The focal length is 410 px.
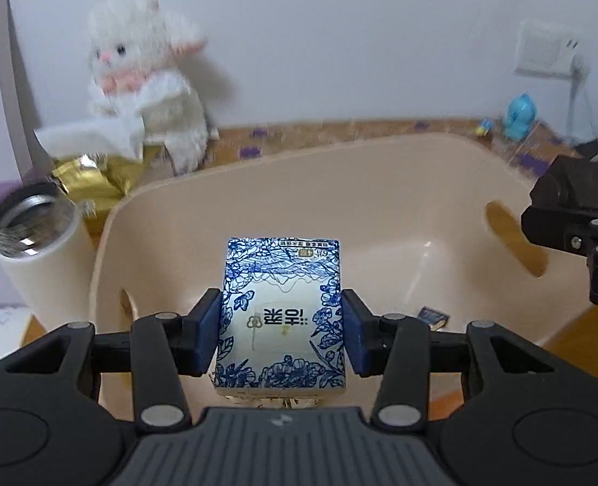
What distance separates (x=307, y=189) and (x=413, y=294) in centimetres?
12.9

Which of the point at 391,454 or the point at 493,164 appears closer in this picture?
the point at 391,454

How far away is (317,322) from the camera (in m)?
0.136

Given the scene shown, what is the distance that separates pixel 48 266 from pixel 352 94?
1.558 feet

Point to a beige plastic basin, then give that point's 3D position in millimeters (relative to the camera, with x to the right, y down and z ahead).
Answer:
(336,167), at (29, -58, 306)

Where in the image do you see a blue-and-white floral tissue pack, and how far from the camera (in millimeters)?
(281,313), 137 millimeters

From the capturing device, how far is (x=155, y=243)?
0.945ft

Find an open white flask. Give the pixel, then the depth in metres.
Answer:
(38, 248), 0.193 metres

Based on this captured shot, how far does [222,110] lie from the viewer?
549mm

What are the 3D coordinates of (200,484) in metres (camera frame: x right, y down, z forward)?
(-0.013, 0.034, 0.047)

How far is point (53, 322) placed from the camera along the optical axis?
0.229 meters

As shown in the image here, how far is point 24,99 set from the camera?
0.481 meters

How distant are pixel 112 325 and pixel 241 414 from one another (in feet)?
0.547

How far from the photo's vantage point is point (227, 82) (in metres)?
0.519

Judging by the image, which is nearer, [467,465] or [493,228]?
[467,465]

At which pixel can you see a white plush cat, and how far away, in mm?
(151, 86), 394 mm

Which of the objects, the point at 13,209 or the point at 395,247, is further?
the point at 395,247

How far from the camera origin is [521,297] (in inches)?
10.93

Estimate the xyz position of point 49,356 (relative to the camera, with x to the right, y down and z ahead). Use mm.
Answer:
(-59, 29, 82)

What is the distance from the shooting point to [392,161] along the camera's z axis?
317 millimetres

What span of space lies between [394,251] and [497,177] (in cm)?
12.0
